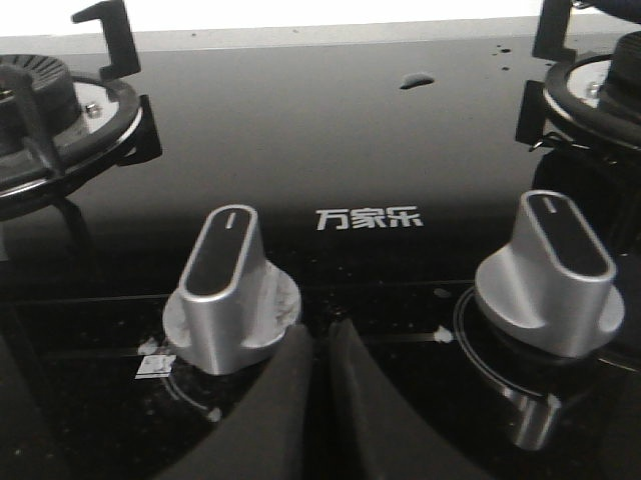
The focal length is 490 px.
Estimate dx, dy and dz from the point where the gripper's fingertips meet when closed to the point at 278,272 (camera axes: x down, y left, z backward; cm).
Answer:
(-1.6, 1.3, -4.5)

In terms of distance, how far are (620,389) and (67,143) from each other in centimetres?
28.7

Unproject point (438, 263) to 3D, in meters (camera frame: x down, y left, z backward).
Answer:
(0.017, -0.046, -0.195)

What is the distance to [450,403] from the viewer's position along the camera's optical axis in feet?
0.47

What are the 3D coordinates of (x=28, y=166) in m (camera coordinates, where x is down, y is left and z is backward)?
(-0.028, 0.153, -0.261)

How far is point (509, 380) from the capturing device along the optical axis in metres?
0.15

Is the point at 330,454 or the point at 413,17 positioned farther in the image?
the point at 413,17

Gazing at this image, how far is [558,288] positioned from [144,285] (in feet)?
0.47

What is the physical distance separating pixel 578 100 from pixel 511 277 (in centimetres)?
19.7

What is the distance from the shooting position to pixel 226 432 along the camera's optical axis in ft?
0.23

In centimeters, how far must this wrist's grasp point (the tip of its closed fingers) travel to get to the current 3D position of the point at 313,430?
2.1

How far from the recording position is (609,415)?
139 millimetres

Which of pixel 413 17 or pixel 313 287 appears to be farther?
pixel 413 17

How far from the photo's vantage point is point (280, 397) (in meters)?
0.08

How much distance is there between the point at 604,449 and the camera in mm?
131

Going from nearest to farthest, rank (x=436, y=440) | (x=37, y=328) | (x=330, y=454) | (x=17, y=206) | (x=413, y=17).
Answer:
1. (x=436, y=440)
2. (x=330, y=454)
3. (x=37, y=328)
4. (x=17, y=206)
5. (x=413, y=17)

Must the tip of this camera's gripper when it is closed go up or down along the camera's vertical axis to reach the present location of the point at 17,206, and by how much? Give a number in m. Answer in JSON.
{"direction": "up", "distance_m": 0.040}

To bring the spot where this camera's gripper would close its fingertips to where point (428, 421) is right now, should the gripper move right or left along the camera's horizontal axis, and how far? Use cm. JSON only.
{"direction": "right", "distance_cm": 3.0}

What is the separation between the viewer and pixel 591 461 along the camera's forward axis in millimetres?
129

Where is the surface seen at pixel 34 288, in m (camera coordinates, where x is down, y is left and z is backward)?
(0.026, 0.110, -0.192)

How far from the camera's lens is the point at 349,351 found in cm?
9.8

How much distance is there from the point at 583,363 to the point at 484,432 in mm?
42

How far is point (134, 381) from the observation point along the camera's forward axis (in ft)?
0.51

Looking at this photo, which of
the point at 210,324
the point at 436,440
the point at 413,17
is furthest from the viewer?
the point at 413,17

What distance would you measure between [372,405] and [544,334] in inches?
3.15

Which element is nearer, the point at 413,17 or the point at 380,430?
the point at 380,430
